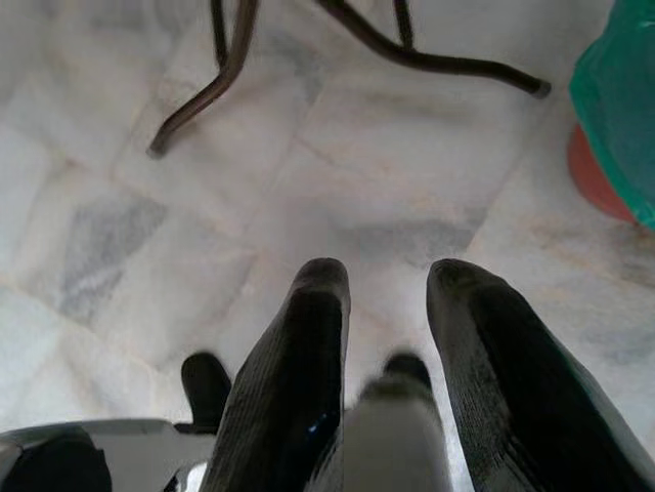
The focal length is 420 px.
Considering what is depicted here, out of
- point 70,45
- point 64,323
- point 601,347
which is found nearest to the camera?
point 601,347

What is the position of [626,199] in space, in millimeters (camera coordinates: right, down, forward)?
(320, -46, 441)

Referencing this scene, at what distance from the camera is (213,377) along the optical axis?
63.6 cm

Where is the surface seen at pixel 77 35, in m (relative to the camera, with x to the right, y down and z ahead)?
(-0.511, -0.422, 0.842)

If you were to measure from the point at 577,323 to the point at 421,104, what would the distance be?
15.78 inches

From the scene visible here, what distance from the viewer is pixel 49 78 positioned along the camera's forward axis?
83.7 centimetres

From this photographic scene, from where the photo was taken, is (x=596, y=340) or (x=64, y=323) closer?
(x=596, y=340)

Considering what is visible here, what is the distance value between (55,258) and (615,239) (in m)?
0.914

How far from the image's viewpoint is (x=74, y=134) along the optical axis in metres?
0.787

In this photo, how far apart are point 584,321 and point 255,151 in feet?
1.858

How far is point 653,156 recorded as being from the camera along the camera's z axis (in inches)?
15.87

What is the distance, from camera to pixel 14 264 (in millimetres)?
752

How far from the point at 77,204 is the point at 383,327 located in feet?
1.918

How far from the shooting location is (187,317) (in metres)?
0.681

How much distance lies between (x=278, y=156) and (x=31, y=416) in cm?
61.5

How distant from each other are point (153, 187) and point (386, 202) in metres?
0.405

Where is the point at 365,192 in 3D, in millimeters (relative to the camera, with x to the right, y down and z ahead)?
(61, -80, 658)

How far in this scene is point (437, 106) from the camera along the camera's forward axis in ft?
2.144

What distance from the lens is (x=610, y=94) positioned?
0.433 metres

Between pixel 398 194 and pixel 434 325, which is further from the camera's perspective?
pixel 398 194

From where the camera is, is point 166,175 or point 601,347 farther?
point 166,175

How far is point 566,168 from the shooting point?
61.6 centimetres

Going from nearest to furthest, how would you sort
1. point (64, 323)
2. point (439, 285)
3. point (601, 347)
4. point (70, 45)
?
point (439, 285) < point (601, 347) < point (64, 323) < point (70, 45)
